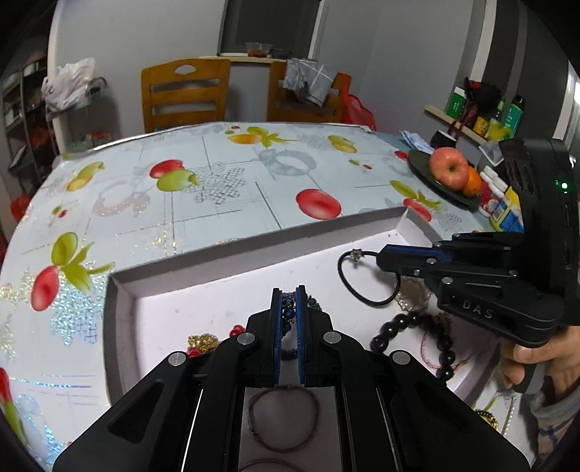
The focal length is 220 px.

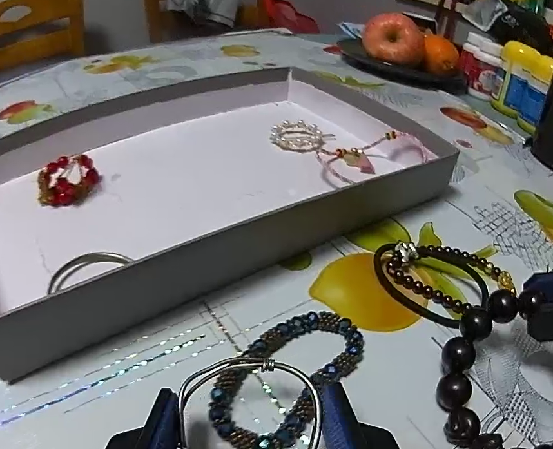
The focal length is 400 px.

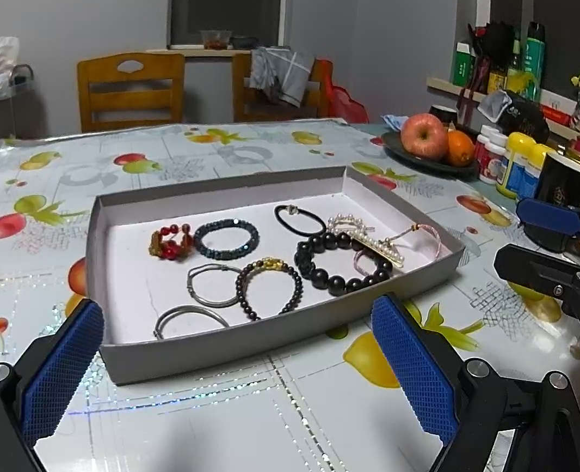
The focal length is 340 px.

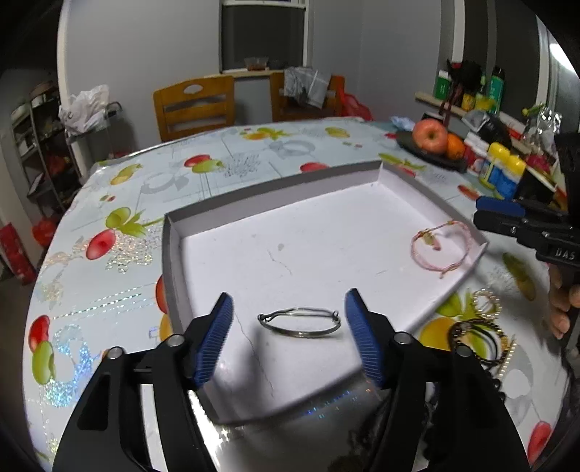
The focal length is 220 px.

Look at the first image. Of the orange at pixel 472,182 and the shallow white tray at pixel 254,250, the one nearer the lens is the shallow white tray.
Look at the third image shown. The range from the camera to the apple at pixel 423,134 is 20.9 in.
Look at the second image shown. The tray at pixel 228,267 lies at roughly 6.9 in from the camera.
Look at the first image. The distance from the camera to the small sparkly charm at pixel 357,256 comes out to 8.0 in.
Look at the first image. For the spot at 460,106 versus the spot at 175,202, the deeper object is the spot at 460,106.
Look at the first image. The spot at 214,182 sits 10.4 in from the camera.
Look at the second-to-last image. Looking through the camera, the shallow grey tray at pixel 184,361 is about 6.9 in away.
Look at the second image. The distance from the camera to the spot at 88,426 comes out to 4.8 in.
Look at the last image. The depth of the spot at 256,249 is 8.4 in.
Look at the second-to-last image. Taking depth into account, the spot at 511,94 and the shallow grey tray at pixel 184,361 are 29.4 in apart.
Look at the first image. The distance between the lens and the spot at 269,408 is 4.4 in.
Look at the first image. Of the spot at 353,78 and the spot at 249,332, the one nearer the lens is the spot at 249,332.
